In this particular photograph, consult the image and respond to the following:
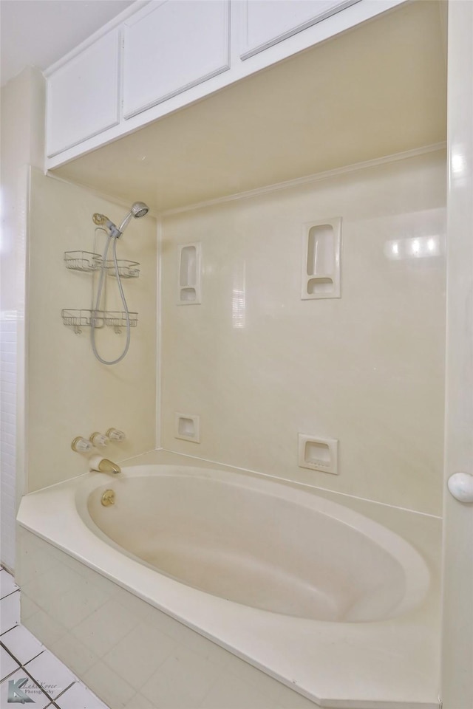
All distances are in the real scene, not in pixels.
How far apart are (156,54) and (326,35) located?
0.63m

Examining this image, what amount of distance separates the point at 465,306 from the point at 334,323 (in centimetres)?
95

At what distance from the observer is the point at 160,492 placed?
70.4 inches

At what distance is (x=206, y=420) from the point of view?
1.96 meters

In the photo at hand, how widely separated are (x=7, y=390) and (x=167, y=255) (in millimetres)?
1159

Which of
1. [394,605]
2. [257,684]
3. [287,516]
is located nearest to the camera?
[257,684]

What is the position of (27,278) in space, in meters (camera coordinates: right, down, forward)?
(-0.94, -0.34, 1.50)

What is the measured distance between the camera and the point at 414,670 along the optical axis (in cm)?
71

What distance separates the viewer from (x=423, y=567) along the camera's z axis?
1.05 m

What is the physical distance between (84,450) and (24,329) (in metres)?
0.66

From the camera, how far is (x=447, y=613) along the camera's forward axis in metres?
0.63

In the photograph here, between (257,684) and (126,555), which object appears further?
(126,555)

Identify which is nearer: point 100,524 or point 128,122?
point 128,122

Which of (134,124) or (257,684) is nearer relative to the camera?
(257,684)

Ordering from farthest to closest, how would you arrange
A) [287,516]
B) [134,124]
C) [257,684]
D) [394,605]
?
[287,516], [134,124], [394,605], [257,684]

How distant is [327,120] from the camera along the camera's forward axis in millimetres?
1146

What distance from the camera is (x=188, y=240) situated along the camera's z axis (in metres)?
2.02

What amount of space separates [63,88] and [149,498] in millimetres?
1961

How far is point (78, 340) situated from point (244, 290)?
0.90m

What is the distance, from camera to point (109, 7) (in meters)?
1.19

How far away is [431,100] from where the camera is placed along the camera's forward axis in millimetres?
1039

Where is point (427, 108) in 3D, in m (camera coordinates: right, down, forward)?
(0.62, -0.79, 1.08)

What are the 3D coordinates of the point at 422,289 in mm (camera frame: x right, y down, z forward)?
(752, -262, 1356)
